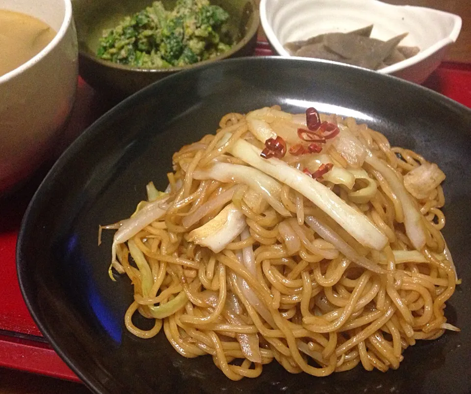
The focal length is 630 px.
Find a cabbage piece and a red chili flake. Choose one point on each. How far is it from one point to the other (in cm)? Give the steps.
Cabbage piece: pixel (313, 193), depth ≈ 29.5 cm
Red chili flake: pixel (274, 148), depth ≈ 30.3 cm
Gap in the image plane ≈ 2.8 cm
Depth gap = 30.3 - 29.5 = 0.8 cm
Distance = √(gap in the image plane² + depth gap²) = √(2.8² + 0.8²) = 2.9 cm
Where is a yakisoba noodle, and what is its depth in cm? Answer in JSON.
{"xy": [291, 246], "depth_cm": 30.0}
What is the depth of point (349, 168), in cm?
31.1
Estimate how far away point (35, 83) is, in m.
0.303
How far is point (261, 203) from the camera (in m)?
0.303
